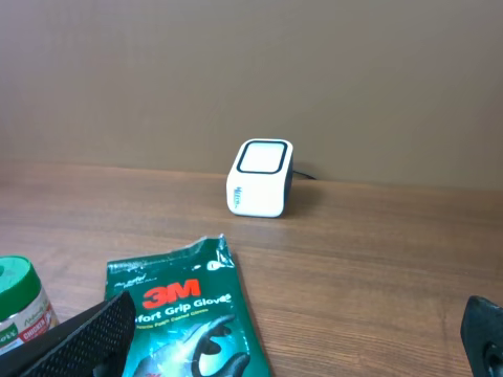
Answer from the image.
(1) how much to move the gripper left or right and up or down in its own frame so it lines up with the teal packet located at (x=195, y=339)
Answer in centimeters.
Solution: 8.9 centimeters left, then 16.9 centimeters down
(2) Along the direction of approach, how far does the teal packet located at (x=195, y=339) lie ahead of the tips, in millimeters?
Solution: 137 millimeters
